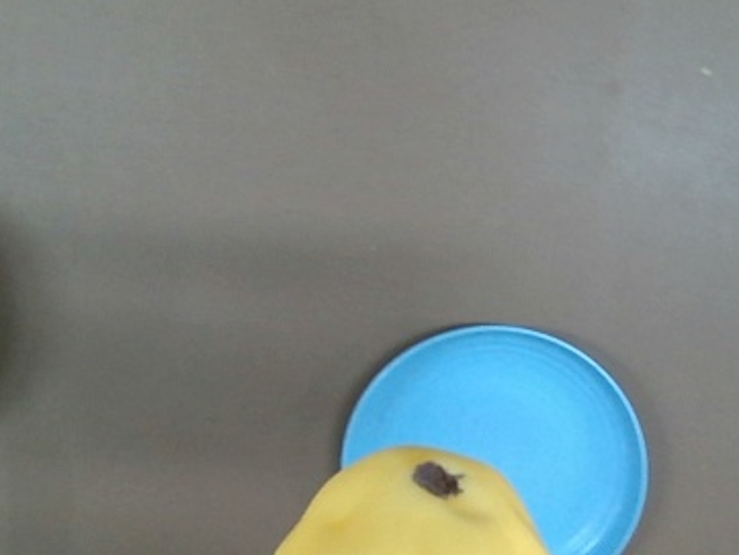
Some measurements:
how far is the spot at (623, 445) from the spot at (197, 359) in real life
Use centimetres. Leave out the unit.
29.0
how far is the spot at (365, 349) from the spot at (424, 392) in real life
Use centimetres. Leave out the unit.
4.9
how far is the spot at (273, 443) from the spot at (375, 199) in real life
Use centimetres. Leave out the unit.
18.0
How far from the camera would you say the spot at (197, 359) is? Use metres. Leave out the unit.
0.549
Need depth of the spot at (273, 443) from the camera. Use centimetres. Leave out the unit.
54.6
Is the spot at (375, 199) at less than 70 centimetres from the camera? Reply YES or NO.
YES
